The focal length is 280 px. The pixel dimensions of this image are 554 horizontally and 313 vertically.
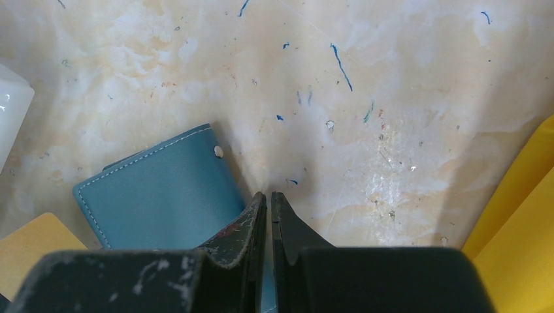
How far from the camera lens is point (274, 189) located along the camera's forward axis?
152 millimetres

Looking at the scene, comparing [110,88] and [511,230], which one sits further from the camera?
[110,88]

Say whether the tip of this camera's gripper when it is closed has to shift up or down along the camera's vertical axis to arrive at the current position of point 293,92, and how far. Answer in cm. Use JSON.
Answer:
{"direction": "up", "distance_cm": 5.4}

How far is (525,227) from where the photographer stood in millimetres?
105

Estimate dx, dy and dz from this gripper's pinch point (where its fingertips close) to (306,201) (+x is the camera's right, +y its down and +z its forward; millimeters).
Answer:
(19, 3, 2)

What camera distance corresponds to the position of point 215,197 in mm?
140

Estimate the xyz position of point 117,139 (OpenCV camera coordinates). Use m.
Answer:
(-0.090, -0.011, 0.159)

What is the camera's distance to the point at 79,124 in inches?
6.31

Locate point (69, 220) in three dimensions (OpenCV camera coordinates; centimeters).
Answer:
(-12.8, 3.8, 17.2)

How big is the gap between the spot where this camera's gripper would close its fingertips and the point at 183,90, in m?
0.073

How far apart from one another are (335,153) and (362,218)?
0.038 m

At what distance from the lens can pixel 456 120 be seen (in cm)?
13.4

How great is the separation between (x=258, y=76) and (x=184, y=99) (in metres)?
0.041

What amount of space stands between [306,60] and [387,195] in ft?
0.261

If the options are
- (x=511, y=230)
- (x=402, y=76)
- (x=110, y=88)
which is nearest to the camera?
(x=511, y=230)

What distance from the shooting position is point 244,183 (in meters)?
0.154

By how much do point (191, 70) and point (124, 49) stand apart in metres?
0.039

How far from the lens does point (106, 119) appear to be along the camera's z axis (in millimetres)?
158

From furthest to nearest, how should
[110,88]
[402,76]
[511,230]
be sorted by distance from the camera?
[110,88] > [402,76] > [511,230]

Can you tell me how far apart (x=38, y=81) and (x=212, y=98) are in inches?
4.07

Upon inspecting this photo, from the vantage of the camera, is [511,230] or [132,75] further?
[132,75]

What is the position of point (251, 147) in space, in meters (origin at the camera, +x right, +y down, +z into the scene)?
(-0.014, -0.006, 0.150)

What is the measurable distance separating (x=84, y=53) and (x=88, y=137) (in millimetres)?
46

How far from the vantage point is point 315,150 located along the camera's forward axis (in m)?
0.145

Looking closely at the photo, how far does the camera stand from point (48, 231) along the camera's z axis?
0.130 m

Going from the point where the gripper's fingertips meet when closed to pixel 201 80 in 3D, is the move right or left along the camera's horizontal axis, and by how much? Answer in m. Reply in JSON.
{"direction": "left", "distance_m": 0.035}
